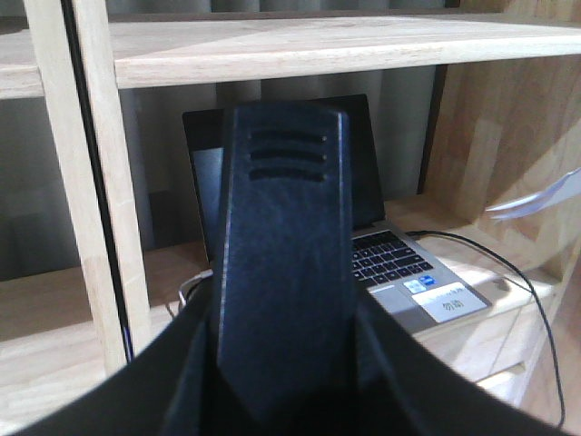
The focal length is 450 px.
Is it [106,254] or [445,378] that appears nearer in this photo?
[445,378]

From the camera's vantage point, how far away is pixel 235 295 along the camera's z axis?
0.088 metres

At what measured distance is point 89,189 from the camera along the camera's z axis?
0.997 feet

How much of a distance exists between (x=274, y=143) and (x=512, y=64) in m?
0.671

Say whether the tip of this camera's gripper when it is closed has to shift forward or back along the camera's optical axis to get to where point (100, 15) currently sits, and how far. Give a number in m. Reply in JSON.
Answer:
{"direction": "forward", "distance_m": 0.148}

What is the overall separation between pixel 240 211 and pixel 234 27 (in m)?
0.379

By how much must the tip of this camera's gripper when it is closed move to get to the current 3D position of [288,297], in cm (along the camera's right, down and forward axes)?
(0.1, -1.1, -3.3)

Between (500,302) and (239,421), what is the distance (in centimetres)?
62.4

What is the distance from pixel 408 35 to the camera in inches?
16.07

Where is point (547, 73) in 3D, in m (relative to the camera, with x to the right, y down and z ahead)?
(0.358, -0.170, 0.603)

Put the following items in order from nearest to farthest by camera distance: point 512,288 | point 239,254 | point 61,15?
point 239,254 → point 61,15 → point 512,288

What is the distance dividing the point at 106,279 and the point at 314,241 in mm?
284

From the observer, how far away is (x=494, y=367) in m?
0.661

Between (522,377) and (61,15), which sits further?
(522,377)

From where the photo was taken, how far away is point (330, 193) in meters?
0.096

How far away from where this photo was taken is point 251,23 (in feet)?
1.551

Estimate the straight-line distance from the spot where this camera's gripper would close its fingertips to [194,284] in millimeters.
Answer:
499

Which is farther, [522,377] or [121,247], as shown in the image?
[522,377]

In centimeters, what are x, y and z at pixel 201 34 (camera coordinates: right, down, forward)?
(-6.7, -14.4, 39.0)

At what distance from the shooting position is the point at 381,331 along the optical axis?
83mm

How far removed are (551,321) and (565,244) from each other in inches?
4.75

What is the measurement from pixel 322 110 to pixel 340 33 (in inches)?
13.41

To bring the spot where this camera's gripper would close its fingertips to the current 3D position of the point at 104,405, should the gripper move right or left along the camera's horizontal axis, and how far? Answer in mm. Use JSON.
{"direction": "left", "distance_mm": 24}

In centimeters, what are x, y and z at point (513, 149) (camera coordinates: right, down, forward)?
(34.8, -7.5, 67.4)

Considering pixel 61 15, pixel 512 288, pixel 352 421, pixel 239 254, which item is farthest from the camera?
pixel 512 288

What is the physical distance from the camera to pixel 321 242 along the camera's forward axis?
93 mm

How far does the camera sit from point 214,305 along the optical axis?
8.9 cm
